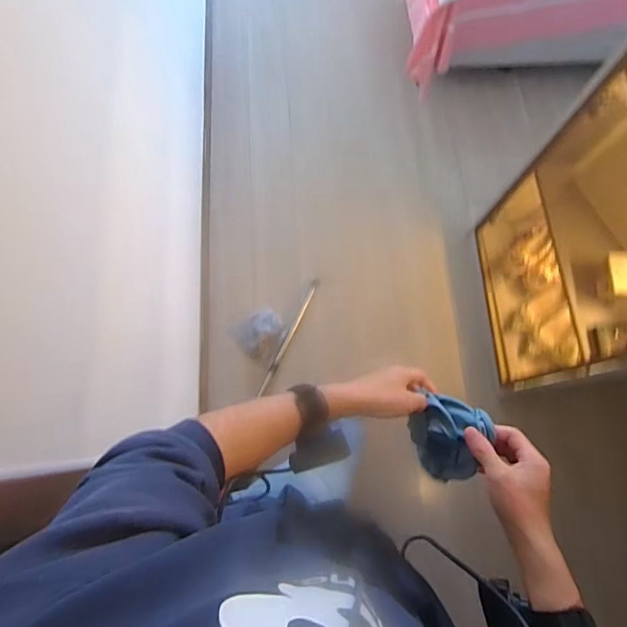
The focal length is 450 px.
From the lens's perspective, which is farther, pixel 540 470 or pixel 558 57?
pixel 558 57

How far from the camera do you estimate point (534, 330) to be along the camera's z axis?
136.1 cm

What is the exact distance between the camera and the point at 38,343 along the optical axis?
58.5 centimetres

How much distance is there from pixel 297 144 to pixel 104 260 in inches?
42.71

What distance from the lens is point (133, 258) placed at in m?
0.849

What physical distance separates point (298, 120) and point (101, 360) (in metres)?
1.268

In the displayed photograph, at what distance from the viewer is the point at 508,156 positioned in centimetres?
163.8

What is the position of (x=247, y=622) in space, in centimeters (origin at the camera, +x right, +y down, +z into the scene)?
(-3.5, 16.0, 25.4)

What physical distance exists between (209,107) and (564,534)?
6.154ft

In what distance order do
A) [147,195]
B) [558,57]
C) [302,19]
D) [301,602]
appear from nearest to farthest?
[301,602] < [147,195] < [558,57] < [302,19]

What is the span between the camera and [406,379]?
59.3 centimetres

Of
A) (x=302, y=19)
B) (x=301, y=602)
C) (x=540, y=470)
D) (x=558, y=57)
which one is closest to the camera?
(x=301, y=602)

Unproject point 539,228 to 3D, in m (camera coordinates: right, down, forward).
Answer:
(0.711, -0.274, 1.421)

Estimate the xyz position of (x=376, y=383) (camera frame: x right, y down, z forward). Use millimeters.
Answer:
(74, 81, 557)

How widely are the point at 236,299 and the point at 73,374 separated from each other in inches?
33.34

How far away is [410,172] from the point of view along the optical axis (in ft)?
5.230

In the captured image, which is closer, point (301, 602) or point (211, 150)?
point (301, 602)

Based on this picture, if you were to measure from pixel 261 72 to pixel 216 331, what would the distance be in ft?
3.354

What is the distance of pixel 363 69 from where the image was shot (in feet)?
5.477

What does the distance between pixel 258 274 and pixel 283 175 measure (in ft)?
1.265

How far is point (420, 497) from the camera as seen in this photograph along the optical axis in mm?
1479

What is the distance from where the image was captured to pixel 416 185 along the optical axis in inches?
62.43
